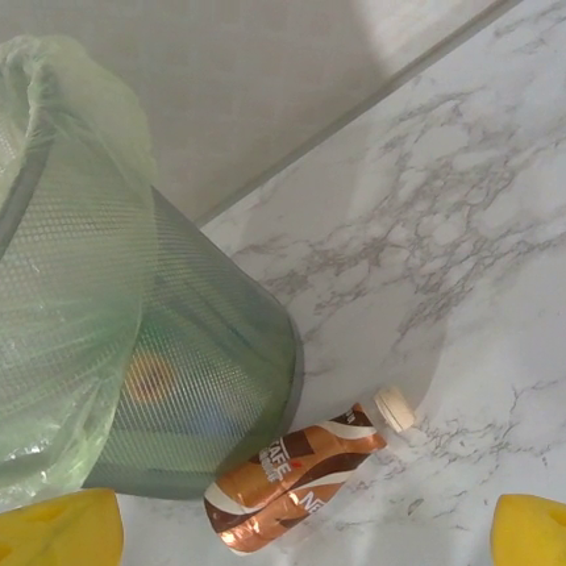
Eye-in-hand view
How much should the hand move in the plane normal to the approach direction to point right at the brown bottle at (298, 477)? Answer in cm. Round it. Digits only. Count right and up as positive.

(-1, -18)

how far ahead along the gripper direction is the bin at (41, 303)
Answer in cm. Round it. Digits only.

15

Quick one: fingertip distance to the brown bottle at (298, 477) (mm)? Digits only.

274

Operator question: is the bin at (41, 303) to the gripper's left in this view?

yes

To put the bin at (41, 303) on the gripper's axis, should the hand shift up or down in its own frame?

down

